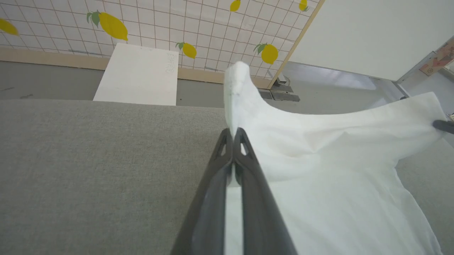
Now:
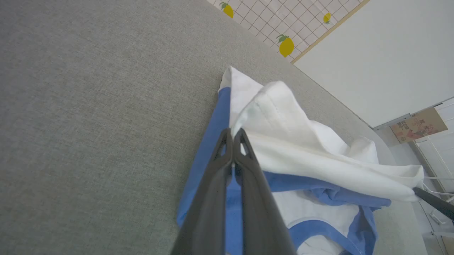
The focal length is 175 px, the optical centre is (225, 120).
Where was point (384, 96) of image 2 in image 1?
[399, 46]
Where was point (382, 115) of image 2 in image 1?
[404, 65]
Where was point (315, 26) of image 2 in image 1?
[292, 19]
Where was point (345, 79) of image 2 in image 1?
[348, 49]
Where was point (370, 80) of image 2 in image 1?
[378, 38]
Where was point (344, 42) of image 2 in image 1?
[332, 13]
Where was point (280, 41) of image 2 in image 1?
[259, 51]
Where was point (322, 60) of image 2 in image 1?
[314, 41]
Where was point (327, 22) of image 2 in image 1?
[305, 9]
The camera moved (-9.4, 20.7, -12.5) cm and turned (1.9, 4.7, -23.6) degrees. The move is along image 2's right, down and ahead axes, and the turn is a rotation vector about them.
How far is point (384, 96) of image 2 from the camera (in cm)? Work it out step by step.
Same point in image 1: (399, 46)
Lens distortion: too large to triangulate
Estimated depth ≈ 126.3 cm
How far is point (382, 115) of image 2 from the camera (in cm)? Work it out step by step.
Same point in image 1: (404, 65)
Lens distortion: too large to triangulate
Estimated depth ≈ 141.7 cm
